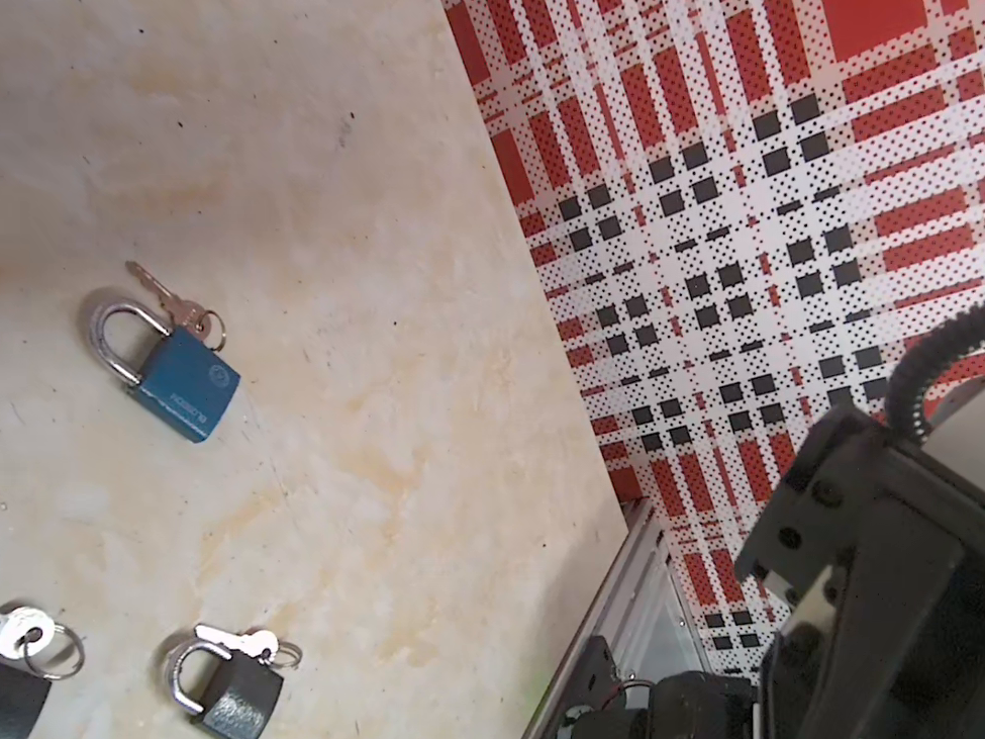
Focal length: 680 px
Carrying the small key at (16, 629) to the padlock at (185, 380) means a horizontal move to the right in the frame.
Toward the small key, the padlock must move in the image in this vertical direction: down.
